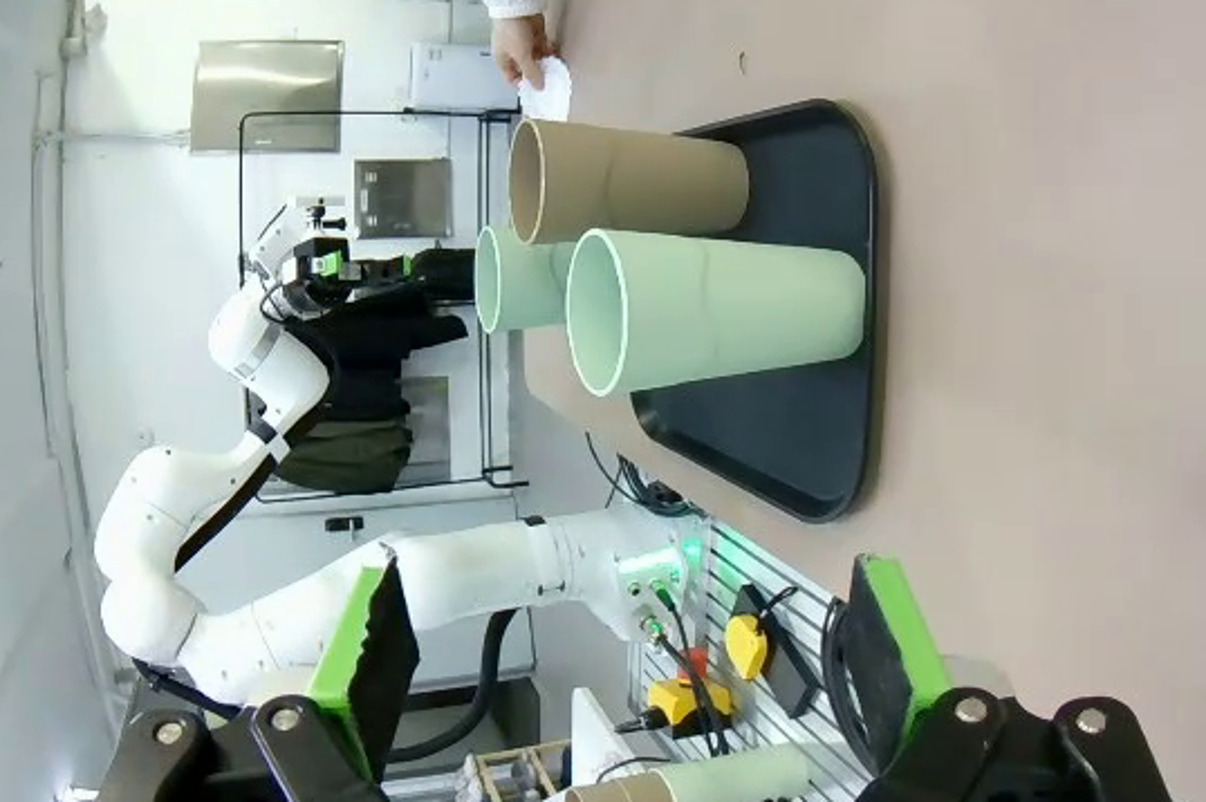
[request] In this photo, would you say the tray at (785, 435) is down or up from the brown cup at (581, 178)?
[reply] down
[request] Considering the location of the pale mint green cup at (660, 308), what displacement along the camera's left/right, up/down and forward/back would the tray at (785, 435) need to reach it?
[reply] left 0.096 metres / up 0.078 metres / back 0.153 metres
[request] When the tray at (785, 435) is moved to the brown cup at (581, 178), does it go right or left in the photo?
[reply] left
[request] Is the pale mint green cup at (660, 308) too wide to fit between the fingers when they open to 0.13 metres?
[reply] no
